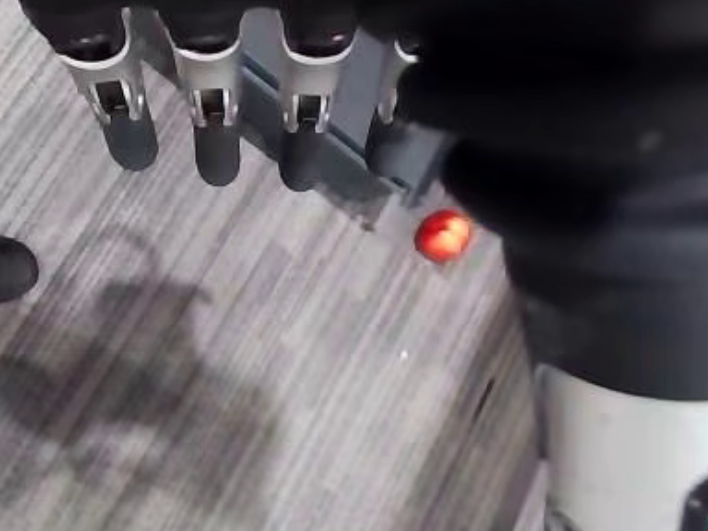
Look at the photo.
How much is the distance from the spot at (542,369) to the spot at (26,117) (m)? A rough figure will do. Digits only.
0.57

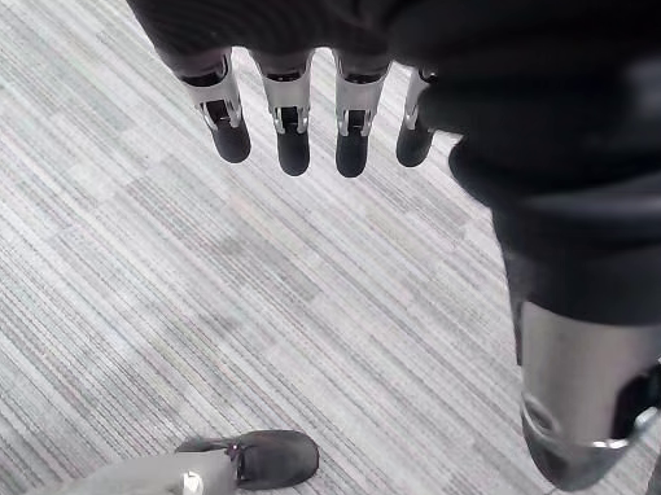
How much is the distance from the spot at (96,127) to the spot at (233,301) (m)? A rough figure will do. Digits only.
0.37

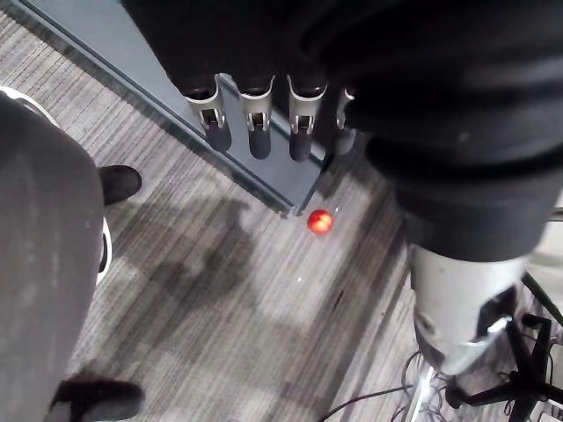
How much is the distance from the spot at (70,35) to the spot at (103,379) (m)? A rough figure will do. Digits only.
0.60

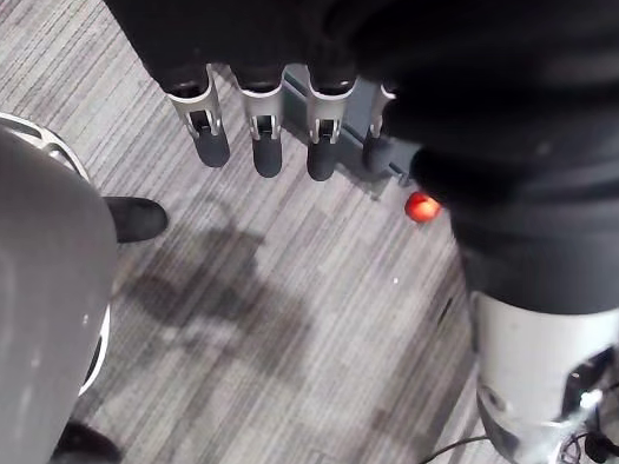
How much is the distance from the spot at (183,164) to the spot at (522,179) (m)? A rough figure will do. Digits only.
0.58

